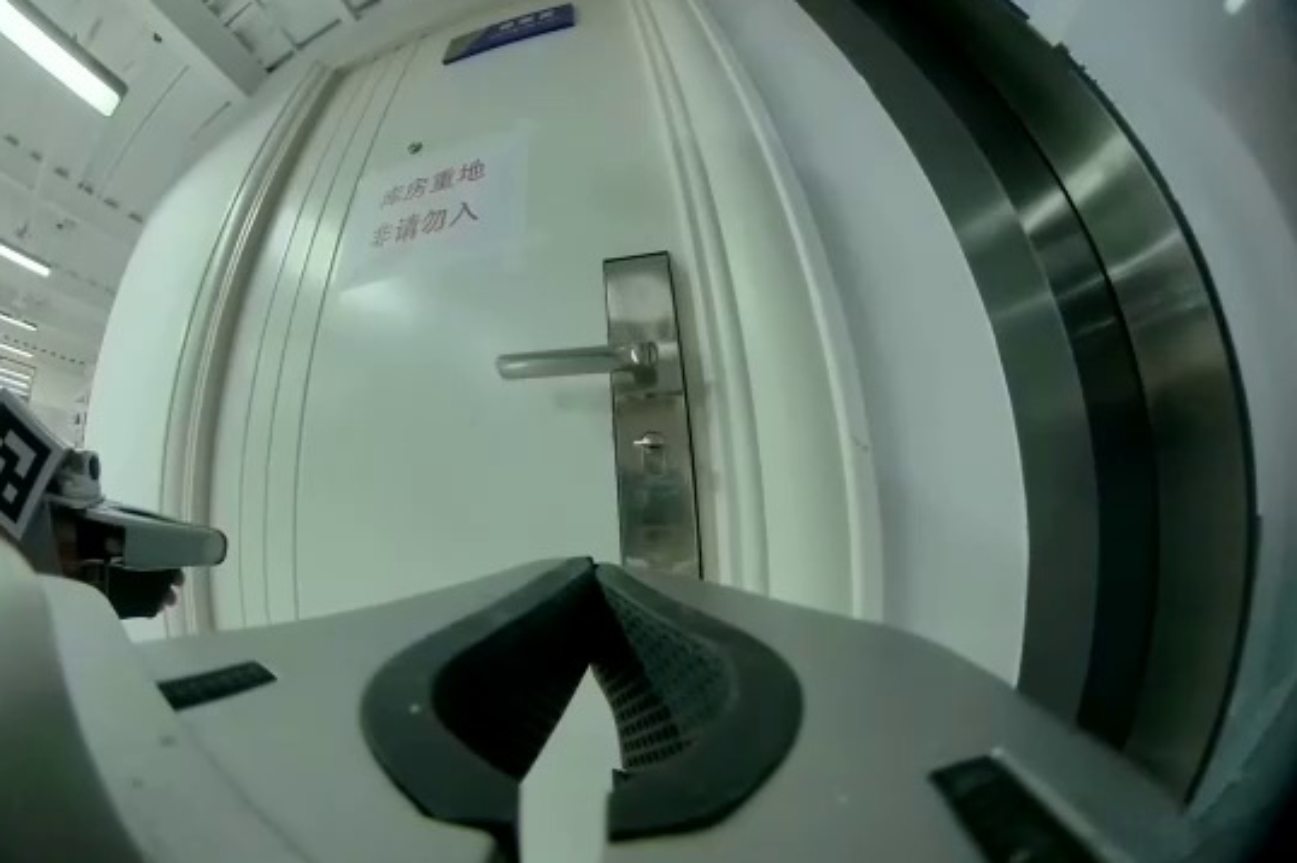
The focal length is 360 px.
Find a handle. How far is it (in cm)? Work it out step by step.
Location: (591, 360)
Endpoints: (497, 363), (656, 360)
Apparent size = √((656 − 497)² + (363 − 360)²) = 159 px
Real size ≈ 13.4 cm
Depth = focal length × real size ÷ apparent size = 360 × 13.4 ÷ 159 = 30.3 cm
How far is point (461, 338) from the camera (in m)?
0.40
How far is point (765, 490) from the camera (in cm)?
27.1
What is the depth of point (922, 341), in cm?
28.0
